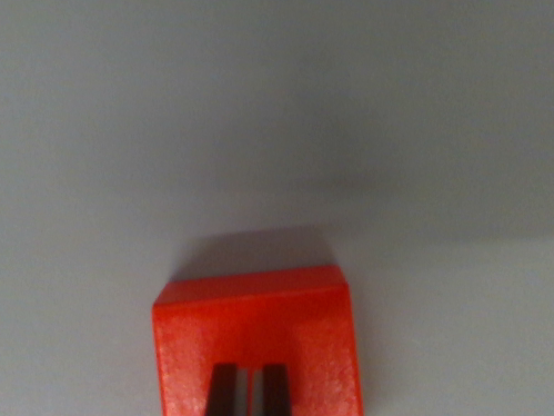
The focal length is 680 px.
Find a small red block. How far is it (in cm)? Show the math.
Pixel: (288, 316)
Edges: (156, 360), (354, 339)
Span in pixels = sqrt((354 - 156)**2 + (360 - 339)**2) = 199 px
Actual span ~ 4.4 cm
Depth = focal length * actual span / span in pixels = 680 * 4.4 / 199 = 15.0 cm
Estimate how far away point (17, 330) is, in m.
0.17
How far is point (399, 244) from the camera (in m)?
0.17
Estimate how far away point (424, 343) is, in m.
0.17
